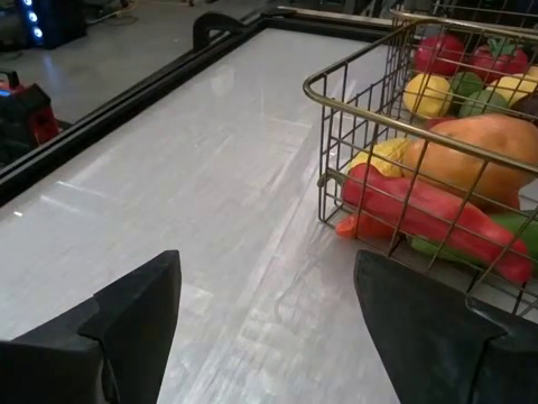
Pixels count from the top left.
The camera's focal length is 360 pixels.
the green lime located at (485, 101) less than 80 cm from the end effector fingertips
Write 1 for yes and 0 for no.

1

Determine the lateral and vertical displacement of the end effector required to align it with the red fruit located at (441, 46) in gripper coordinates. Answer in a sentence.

The gripper should go 23.6 cm to the right and 8.7 cm up.

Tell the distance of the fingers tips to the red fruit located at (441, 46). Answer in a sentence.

From the end effector fingertips to the red fruit located at (441, 46) it is 45.0 cm.

